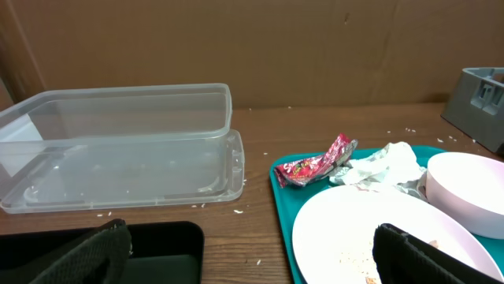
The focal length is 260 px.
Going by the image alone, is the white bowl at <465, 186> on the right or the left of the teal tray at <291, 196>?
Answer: right
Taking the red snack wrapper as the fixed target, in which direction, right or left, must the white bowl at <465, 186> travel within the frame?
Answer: left
